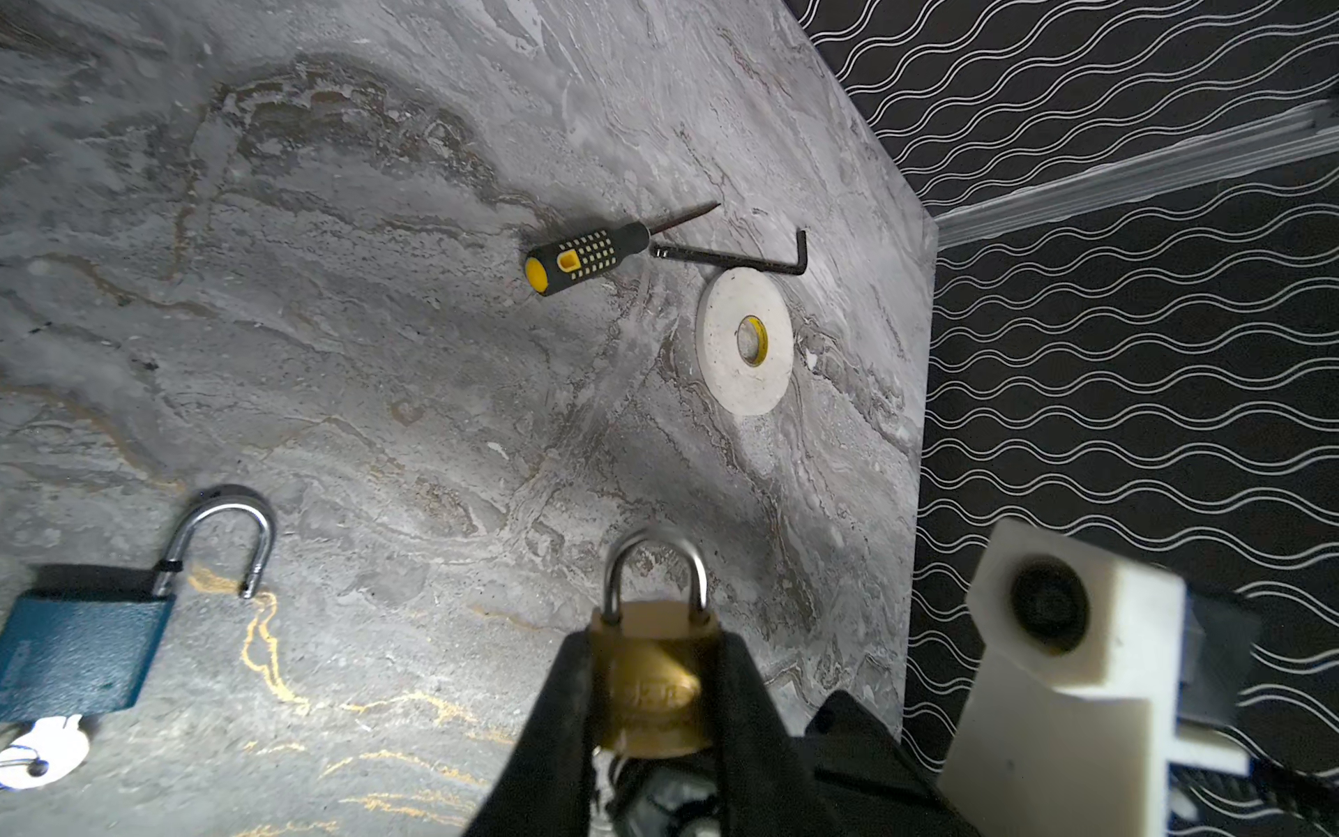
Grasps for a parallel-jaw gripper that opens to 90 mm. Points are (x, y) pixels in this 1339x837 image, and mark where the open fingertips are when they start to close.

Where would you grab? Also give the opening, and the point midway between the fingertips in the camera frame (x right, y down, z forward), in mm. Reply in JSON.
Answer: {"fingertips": [[574, 220], [601, 294]], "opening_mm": 45, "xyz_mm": [-44, -79, 298]}

